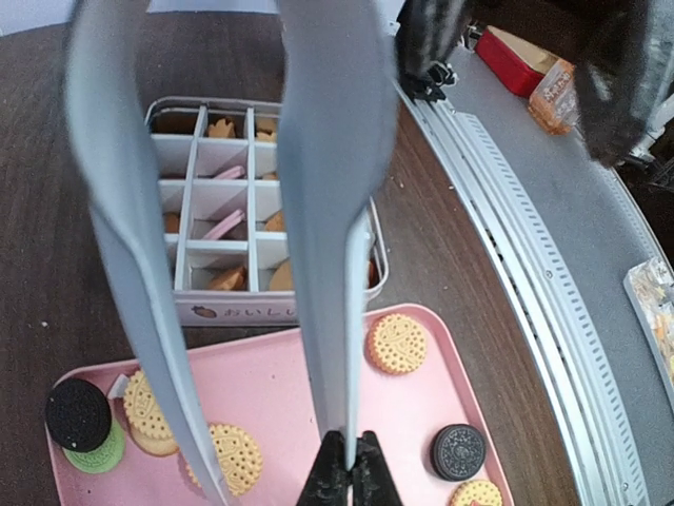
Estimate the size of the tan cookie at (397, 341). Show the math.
Real span ~ 4.7 cm
Edges: (397, 313), (397, 373)
Span in the image = 373 - 313 = 60 px
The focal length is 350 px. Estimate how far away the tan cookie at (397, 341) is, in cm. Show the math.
Depth = focal length * real span / span in the image = 350 * 4.7 / 60 = 27.4 cm
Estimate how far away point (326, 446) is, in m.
0.082
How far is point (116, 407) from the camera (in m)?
0.184
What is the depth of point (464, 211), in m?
0.381
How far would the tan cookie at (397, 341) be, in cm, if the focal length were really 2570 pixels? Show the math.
Depth = focal length * real span / span in the image = 2570 * 4.7 / 60 = 201.3 cm
